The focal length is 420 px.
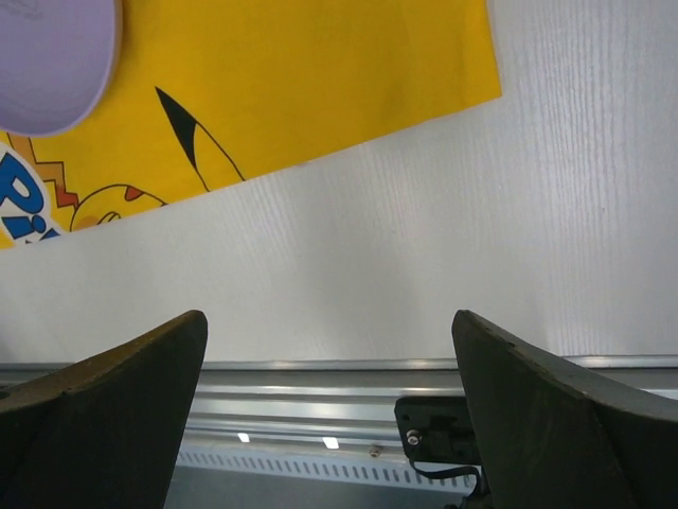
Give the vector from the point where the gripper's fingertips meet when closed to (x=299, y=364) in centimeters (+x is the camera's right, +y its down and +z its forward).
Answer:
(-3.2, 7.6, 22.9)

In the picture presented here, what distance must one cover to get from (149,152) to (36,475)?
291 mm

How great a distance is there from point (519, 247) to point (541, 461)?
0.682ft

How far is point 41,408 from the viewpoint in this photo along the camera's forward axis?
0.066 metres

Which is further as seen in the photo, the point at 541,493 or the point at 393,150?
the point at 393,150

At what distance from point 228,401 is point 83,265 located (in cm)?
19.5

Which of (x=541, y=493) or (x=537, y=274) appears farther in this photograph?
(x=537, y=274)

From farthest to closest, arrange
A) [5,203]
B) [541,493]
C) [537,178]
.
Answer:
1. [5,203]
2. [537,178]
3. [541,493]

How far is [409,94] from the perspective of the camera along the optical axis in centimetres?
24.7

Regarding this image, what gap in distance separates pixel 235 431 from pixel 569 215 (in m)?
0.381

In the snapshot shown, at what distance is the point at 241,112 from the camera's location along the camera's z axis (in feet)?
0.921

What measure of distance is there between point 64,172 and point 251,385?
0.253 meters

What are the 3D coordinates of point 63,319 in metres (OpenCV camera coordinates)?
(-0.297, 0.066, 0.442)

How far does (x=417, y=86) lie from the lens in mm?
244

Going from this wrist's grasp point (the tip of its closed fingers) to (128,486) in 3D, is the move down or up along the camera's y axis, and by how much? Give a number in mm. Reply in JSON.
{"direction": "down", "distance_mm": 32}

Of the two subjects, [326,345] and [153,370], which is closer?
[153,370]

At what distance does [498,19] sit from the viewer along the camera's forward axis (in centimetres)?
21.9

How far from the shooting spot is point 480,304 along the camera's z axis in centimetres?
30.0

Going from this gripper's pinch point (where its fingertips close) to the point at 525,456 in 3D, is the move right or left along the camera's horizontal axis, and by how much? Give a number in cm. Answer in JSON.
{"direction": "right", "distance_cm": 4.6}

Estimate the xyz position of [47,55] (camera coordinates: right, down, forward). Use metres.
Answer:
(-0.211, -0.146, 0.296)

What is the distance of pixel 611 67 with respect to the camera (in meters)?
0.215

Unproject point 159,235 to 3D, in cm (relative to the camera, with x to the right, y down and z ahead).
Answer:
(-15.2, -1.9, 35.1)

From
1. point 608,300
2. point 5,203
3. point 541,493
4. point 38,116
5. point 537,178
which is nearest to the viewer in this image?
point 541,493

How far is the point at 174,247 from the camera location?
0.353 meters

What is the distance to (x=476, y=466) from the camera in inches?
14.33

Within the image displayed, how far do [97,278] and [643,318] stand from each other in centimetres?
45.2

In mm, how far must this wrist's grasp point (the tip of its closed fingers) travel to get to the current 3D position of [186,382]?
52
